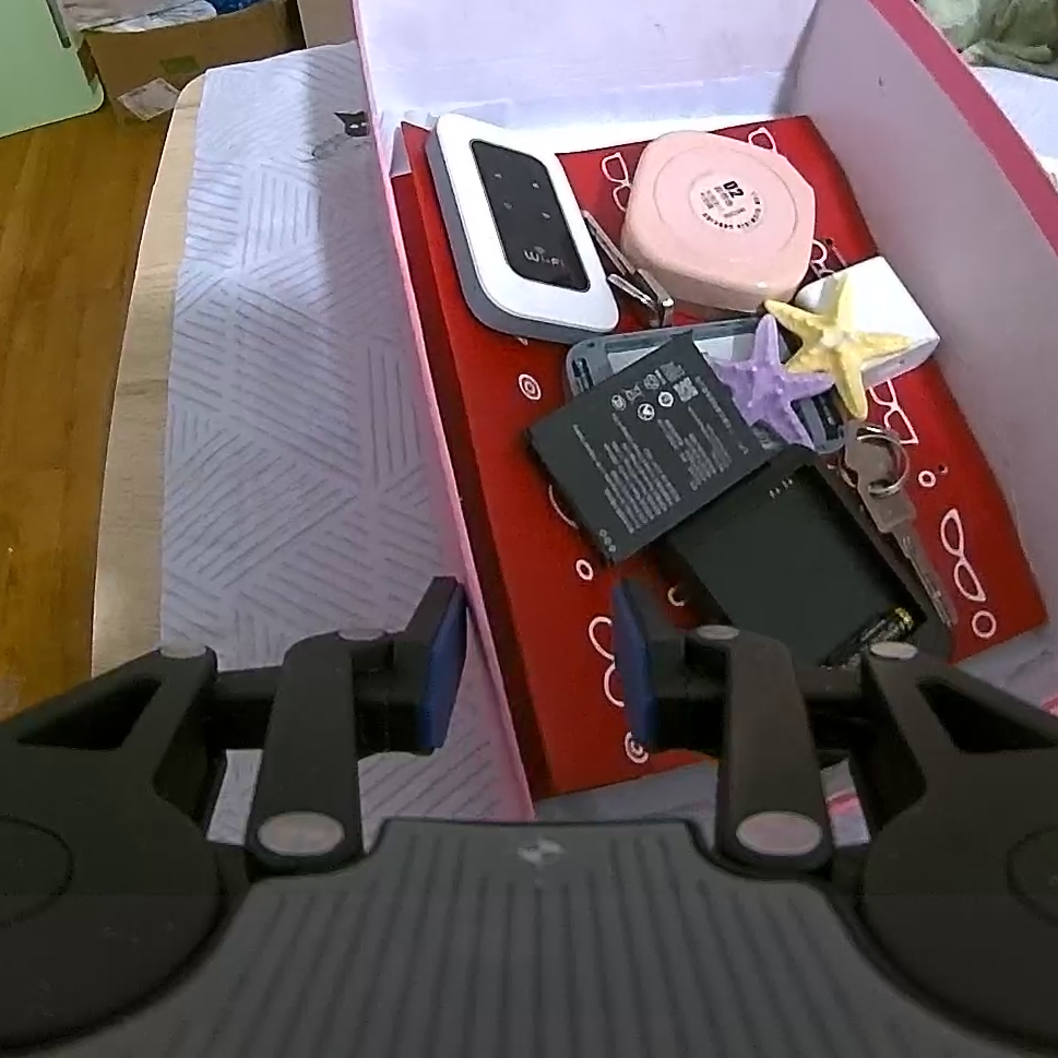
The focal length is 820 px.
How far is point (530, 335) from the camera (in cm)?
27.7
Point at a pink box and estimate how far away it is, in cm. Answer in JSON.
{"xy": [593, 32], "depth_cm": 31.4}
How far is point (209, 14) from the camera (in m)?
1.130
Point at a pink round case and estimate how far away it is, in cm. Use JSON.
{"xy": [721, 214], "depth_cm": 29.8}
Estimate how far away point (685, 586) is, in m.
0.244
